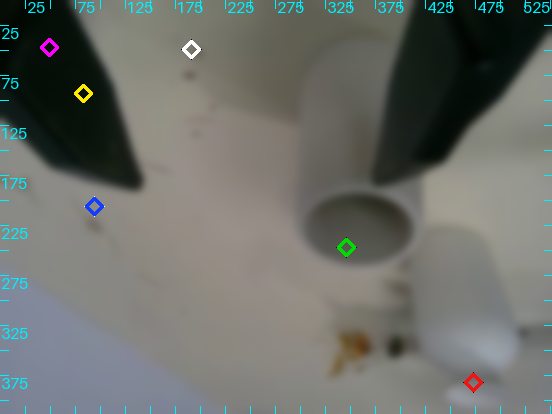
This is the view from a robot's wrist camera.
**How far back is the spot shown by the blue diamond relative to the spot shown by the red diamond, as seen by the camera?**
Depth difference is 15.2 centimeters.

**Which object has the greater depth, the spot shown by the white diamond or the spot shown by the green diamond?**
The spot shown by the white diamond is further away.

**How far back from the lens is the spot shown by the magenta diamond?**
Close to 6.4 centimeters.

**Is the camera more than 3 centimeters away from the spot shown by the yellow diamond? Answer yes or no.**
Yes.

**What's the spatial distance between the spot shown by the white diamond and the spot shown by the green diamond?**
That's roughly 16.8 centimeters.

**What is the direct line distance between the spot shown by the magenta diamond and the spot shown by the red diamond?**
Approximately 29.6 centimeters.

